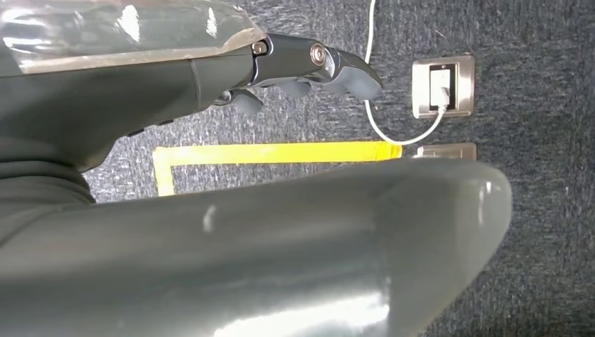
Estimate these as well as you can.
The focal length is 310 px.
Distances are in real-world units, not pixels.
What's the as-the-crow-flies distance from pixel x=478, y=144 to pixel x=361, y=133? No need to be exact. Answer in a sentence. In the real scene, pixel x=478, y=144 and pixel x=361, y=133 are separated by 27 centimetres, point to point.
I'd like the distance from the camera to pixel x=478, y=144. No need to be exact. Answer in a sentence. The estimated depth of pixel x=478, y=144 from the camera is 70 centimetres.
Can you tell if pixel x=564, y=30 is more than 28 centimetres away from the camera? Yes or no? Yes.
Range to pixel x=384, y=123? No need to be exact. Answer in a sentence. In this image, the depth of pixel x=384, y=123 is roughly 71 centimetres.
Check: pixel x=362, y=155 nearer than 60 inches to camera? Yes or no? Yes.
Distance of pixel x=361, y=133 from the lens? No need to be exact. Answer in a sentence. The z-distance from the camera to pixel x=361, y=133 is 71 centimetres.
